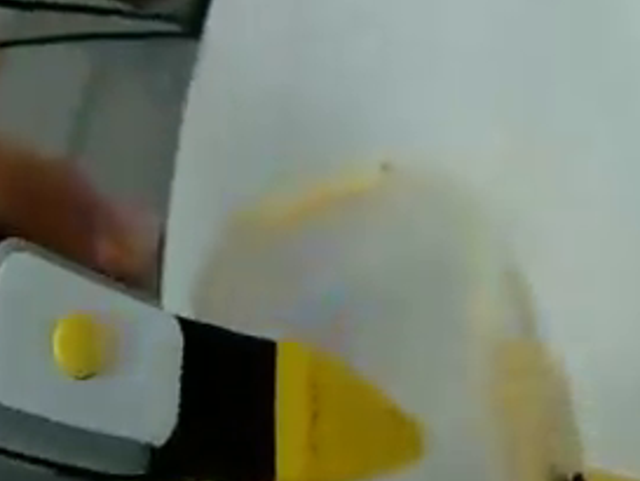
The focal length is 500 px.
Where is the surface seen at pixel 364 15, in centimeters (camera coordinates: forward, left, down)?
(28.2, -2.1, -13.7)

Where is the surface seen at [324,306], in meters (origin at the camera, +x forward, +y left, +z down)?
(0.236, -0.002, 0.031)

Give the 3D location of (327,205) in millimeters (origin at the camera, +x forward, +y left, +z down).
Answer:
(251, -3, -18)

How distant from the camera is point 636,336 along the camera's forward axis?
155 millimetres

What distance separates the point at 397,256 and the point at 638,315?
107 millimetres

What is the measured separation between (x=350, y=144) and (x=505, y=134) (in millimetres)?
81

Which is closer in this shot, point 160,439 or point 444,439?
point 160,439

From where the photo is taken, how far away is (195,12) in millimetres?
624

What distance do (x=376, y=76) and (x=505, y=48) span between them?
0.235 feet

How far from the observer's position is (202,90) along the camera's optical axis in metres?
0.346

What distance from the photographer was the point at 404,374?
20.4 centimetres

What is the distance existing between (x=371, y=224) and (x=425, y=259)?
3.4cm

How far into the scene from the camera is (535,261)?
0.186m

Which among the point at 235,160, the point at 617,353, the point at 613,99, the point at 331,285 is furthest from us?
the point at 235,160

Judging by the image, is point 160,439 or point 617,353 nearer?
point 160,439

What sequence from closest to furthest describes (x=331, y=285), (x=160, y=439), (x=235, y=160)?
(x=160, y=439)
(x=331, y=285)
(x=235, y=160)

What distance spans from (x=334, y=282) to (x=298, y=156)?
7.7 centimetres

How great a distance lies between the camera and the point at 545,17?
215mm

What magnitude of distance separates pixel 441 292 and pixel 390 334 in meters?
0.030

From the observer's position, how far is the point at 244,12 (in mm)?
354

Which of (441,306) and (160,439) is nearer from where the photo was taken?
(160,439)

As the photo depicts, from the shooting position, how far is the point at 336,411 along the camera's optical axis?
0.281 feet

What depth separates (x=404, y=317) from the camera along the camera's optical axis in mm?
212
